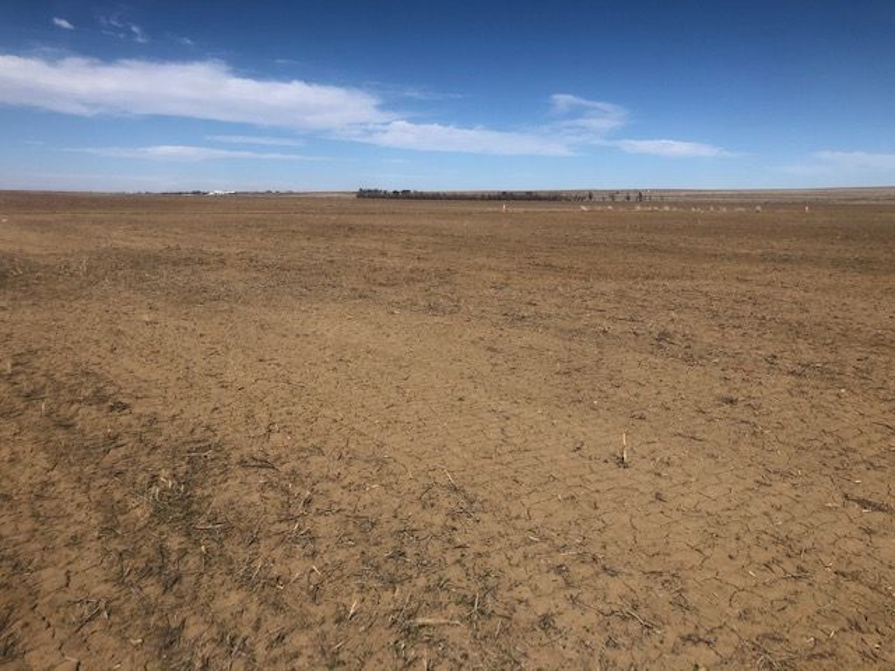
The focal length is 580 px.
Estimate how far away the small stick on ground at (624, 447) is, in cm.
554.7
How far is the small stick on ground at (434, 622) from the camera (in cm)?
345.5
